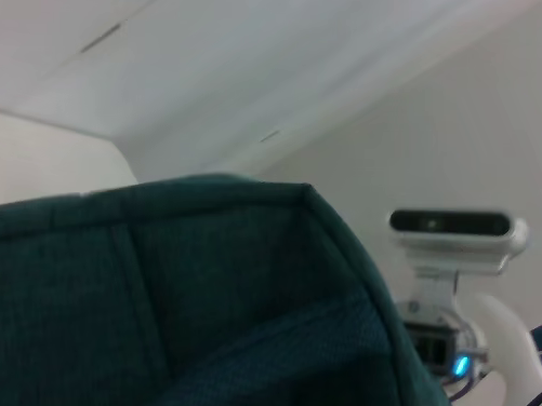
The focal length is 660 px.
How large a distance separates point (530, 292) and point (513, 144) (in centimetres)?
32.7

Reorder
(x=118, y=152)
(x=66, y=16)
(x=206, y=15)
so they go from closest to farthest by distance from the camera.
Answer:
(x=66, y=16)
(x=206, y=15)
(x=118, y=152)

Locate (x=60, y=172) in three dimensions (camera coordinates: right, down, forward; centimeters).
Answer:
(-21.5, -3.2, 66.6)

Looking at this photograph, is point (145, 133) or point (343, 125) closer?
point (145, 133)

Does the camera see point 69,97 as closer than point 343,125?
Yes

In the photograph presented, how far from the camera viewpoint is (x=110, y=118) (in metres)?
0.772

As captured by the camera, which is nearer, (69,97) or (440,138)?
(69,97)

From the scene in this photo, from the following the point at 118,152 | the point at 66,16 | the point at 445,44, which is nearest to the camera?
the point at 66,16

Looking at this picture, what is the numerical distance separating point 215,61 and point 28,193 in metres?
0.290

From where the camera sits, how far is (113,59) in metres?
0.632

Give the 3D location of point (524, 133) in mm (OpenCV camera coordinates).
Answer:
(538, -148, 1443)

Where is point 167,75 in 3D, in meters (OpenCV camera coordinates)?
(-0.116, -0.144, 0.737)

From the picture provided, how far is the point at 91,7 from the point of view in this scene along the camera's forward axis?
1.729ft

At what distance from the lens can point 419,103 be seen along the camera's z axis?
1442mm

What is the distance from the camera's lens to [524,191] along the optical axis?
1.455 metres

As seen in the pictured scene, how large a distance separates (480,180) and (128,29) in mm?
1046

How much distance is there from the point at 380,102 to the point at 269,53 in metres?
0.649

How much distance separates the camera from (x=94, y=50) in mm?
598

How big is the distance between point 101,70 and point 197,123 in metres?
0.322

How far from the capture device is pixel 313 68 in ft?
3.283

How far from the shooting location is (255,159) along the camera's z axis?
1.382 metres

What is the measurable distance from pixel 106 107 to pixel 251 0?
201 mm

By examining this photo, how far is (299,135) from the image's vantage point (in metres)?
1.372
